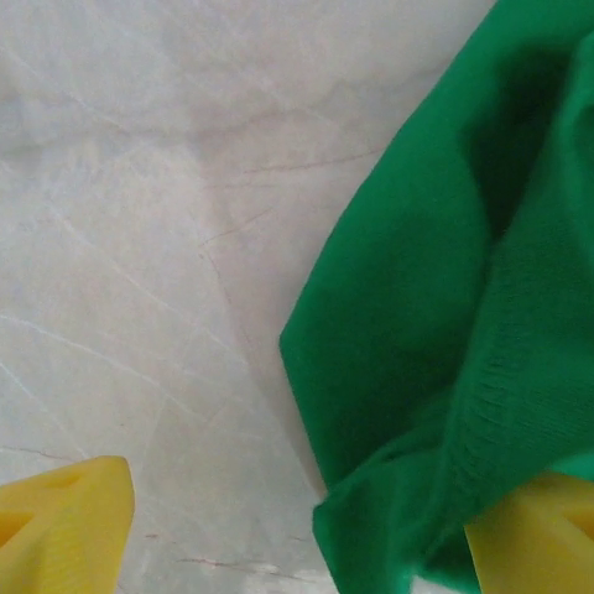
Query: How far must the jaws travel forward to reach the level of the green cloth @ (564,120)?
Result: 4.2 centimetres
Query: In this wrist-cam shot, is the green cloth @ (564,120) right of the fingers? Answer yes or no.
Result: yes
